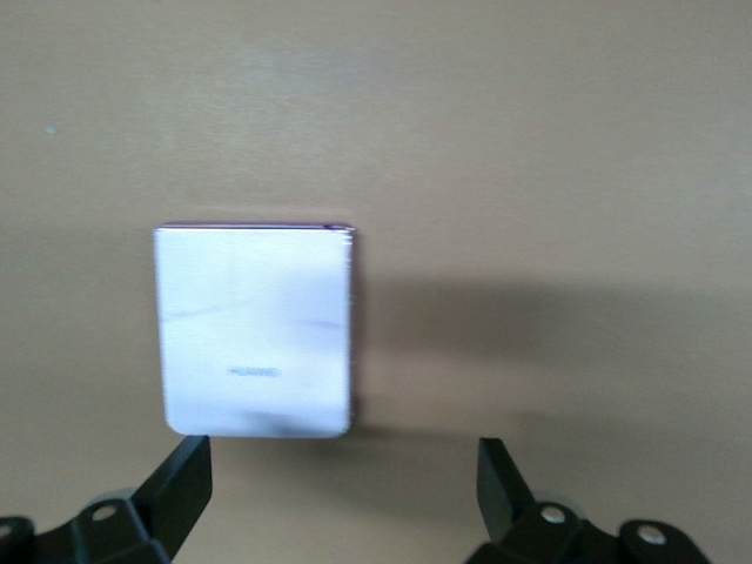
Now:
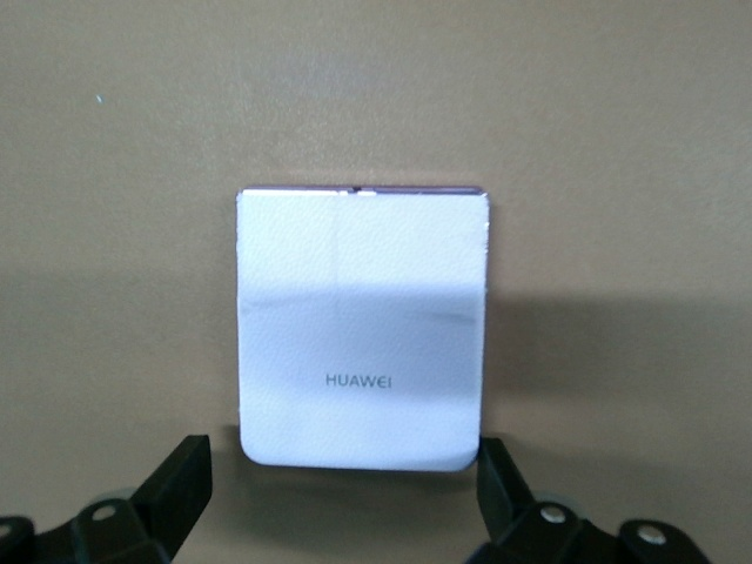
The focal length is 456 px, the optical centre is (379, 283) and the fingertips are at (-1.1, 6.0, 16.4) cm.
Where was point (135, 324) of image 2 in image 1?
[80, 315]
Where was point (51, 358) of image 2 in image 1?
[8, 338]
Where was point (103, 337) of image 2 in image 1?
[54, 322]
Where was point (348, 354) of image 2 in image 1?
[246, 352]
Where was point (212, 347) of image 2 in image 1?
[142, 336]
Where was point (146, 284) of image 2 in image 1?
[89, 285]
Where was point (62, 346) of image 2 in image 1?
[18, 328]
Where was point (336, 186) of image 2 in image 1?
[233, 223]
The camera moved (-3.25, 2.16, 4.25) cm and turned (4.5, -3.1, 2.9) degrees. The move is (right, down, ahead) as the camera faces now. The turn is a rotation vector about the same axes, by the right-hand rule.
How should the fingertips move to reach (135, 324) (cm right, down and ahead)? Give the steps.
In image 1: (80, 315)
Lens distortion: small
Corrected for the turn = (80, 315) rotated by (-4.5, 3.1, -2.9) degrees = (114, 364)
Shift in y = 364 - 324 = 40 px
Pixels from centre = 364 - 283 = 81 px
Depth = (focal length * move down - pixels from centre * move ahead) / shift = (456 * 2.16 - 81 * 4.25) / 40 = (984.96 - 344.25) / 40 = 640.71 / 40 = 16.0 cm
Right of the camera = (x - centre x) * depth / focal length = (135 - 379) * 16.0 / 456 = -8.6 cm
Down from the camera = (y - centre y) * depth / focal length = (324 - 283) * 16.0 / 456 = 1.4 cm
From the fingertips = (right, down, depth) - fingertips = (-8.6, 1.4, 16.0) - (-1.1, 6.0, 16.4) = (-7.5, -4.6, -0.4) cm
Is that point where the fingertips would close? no
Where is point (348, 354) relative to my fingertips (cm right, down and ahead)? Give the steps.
In image 1: (246, 352)
Lens distortion: small
Corrected for the turn = (246, 352) rotated by (-4.5, 3.1, -2.9) degrees = (275, 394)
Shift in x = 275 - 348 = -73 px
Pixels from centre = 275 - 379 = -104 px
Depth = (focal length * move right - pixels from centre * move ahead) / shift = (456 * (-3.25) - (-104) * 4.25) / (-73) = (-1482 - (-442)) / (-73) = -1040 / (-73) = 14.2 cm
Right of the camera = (x - centre x) * depth / focal length = (348 - 379) * 14.2 / 456 = -1.0 cm
Down from the camera = (y - centre y) * depth / focal length = (354 - 283) * 14.2 / 456 = 2.2 cm
From the fingertips = (right, down, depth) - fingertips = (-1.0, 2.2, 14.2) - (-1.1, 6.0, 16.4) = (0.1, -3.8, -2.2) cm
Is that point where the fingertips would close? no
